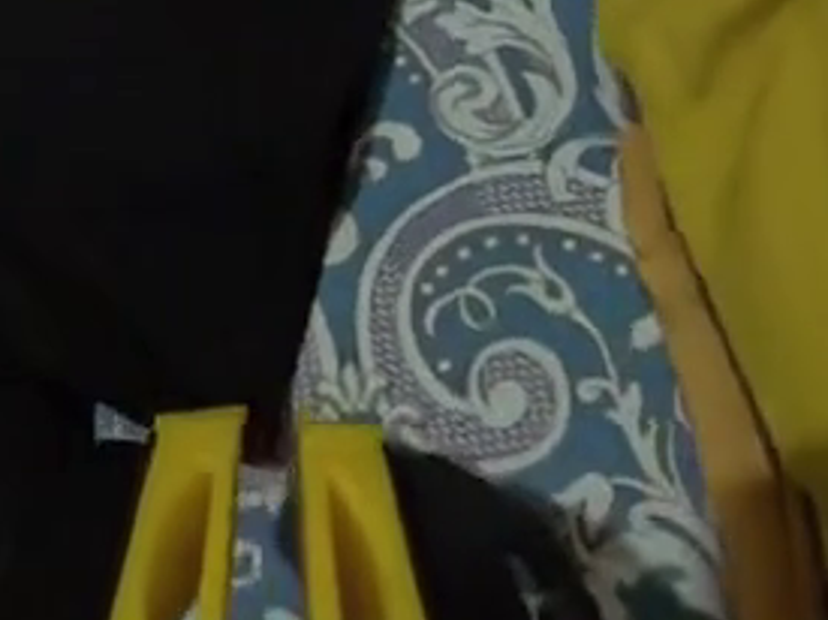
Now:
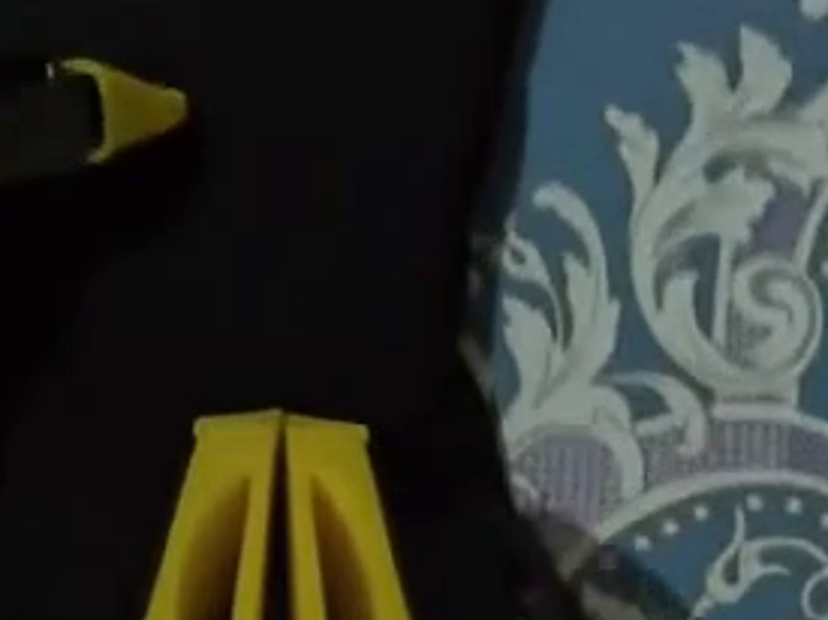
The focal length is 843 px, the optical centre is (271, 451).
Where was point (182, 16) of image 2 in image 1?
out of view
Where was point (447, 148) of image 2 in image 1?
out of view
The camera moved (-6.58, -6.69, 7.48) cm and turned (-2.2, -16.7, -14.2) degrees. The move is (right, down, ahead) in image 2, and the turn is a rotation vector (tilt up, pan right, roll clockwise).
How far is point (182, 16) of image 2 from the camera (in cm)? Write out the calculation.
Same point in image 1: out of view, so can't triangulate
Estimated depth ≈ 29.0 cm
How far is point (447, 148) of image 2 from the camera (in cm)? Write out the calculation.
Same point in image 1: out of view, so can't triangulate
Estimated depth ≈ 23.1 cm
